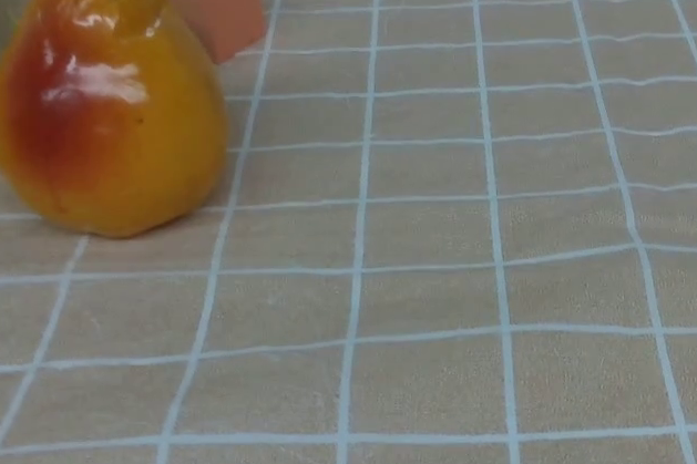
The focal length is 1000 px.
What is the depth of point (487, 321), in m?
0.321
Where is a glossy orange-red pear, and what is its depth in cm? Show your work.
Position in the image: (105, 100)
Endpoints: (13, 188), (183, 21)
Apparent size = sqrt((183 - 13)^2 + (188 - 21)^2) = 238 px
Physical size ≈ 8.0 cm
Distance = focal length * physical size / apparent size = 1000 * 8.0 / 238 = 33.6 cm
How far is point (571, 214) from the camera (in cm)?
36.4
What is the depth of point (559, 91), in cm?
43.3
